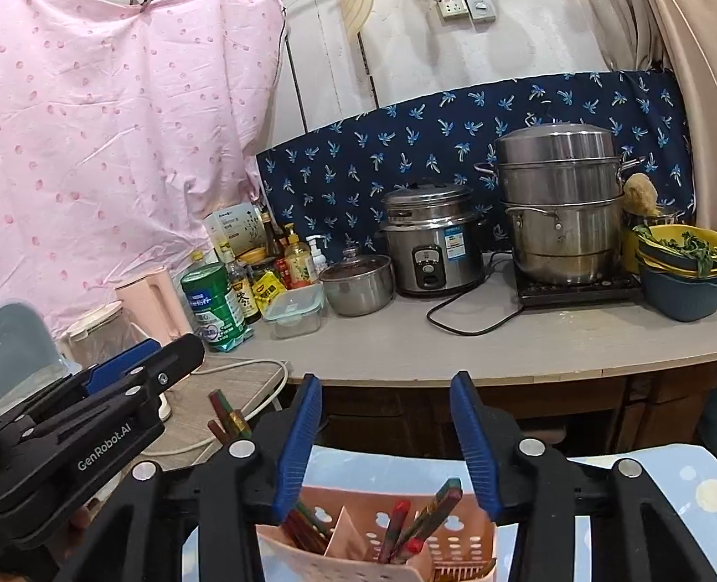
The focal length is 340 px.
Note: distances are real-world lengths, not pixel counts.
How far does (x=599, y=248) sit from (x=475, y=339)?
0.33 m

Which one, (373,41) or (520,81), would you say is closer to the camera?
(520,81)

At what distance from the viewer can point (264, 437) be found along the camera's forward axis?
9.2 centimetres

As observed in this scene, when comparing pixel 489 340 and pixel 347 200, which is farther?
pixel 347 200

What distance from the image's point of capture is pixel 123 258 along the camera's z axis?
2.343ft

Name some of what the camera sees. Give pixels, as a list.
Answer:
- blue-patterned cloth (677, 508)

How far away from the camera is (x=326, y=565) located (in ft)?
0.63

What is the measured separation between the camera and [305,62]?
1077 mm

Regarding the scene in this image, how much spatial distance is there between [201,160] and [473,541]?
113.2cm

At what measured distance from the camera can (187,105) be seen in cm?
85.9

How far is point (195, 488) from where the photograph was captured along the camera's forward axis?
0.07 metres

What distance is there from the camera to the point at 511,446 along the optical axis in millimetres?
79

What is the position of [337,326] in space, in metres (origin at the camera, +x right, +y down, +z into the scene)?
(-0.051, 0.086, 0.831)

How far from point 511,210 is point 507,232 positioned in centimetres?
36.3

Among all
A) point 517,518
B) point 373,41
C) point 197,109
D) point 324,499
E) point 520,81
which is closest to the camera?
point 517,518

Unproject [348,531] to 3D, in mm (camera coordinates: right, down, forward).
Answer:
(-13, 206, 243)

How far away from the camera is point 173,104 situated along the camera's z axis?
83.4 cm

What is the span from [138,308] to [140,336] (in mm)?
61
